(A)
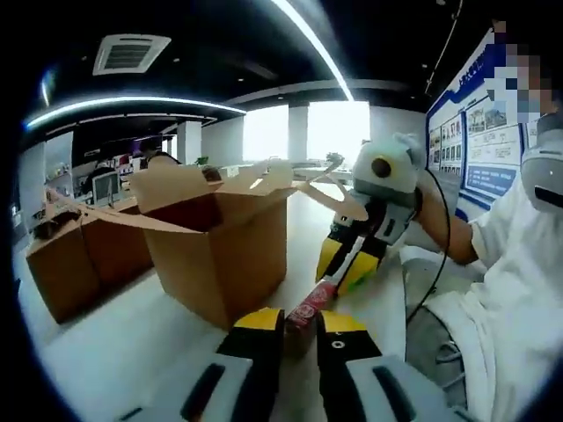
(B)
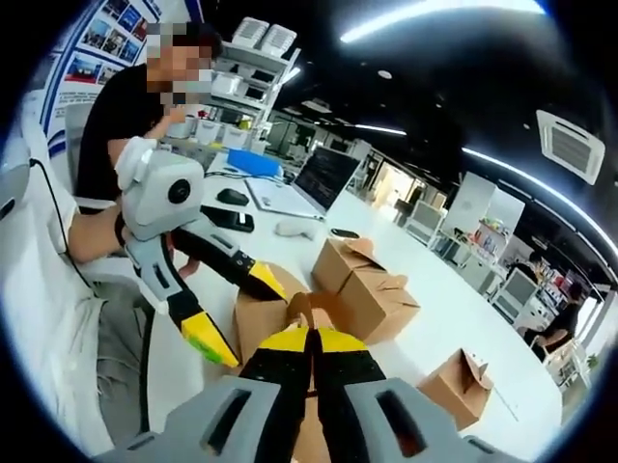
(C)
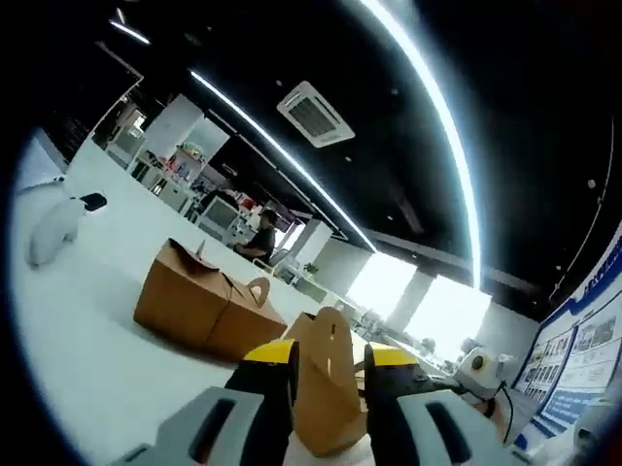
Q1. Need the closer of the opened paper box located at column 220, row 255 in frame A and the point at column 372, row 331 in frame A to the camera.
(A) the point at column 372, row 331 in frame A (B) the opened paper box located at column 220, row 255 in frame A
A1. B

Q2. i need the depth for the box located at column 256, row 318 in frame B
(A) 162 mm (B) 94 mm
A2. A

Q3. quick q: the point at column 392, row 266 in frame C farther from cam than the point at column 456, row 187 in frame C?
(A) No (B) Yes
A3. B

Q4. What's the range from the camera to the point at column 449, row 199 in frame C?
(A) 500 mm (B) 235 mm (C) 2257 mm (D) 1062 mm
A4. C

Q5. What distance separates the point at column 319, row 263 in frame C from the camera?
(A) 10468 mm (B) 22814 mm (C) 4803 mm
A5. C

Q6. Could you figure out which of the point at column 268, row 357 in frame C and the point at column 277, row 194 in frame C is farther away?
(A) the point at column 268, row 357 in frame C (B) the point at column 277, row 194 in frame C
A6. B

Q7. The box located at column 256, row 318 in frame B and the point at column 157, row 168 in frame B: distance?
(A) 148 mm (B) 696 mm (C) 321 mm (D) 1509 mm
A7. A

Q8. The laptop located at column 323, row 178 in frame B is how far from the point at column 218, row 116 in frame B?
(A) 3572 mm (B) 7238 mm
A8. A

